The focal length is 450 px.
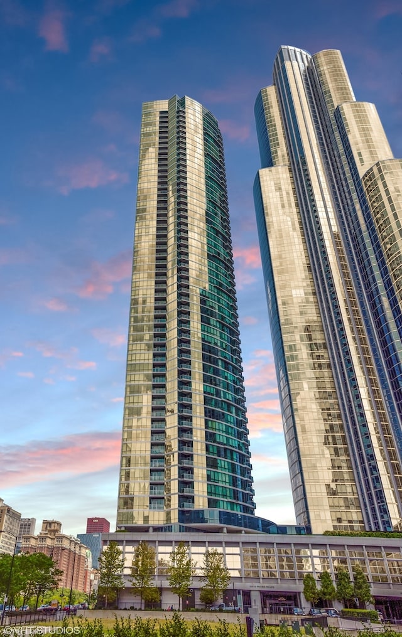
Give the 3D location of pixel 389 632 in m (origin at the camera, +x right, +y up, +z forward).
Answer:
(10.65, -17.72, 25.50)

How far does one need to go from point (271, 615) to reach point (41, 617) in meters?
39.9

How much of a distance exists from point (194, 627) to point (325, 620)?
130 feet

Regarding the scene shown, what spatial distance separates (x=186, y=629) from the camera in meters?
25.2

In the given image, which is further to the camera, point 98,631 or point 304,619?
point 304,619

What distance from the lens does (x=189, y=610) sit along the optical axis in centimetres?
7262

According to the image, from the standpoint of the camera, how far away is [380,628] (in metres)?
38.2

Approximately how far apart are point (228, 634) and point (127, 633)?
5.34 meters

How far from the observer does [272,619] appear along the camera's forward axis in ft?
206

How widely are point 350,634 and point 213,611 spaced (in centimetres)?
3148

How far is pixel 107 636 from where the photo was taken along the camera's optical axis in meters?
28.4

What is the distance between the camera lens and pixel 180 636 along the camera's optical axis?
23219 mm

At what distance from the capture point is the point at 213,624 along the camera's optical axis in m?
59.2

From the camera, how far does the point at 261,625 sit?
36.8 meters

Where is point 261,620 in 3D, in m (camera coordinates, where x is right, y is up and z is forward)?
(7.53, -37.61, 56.16)

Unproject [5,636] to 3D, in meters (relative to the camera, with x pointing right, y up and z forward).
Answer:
(-10.51, -17.16, 24.36)

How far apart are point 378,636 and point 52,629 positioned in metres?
21.8

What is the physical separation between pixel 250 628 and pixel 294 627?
947cm

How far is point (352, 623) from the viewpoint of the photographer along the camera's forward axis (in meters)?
55.3
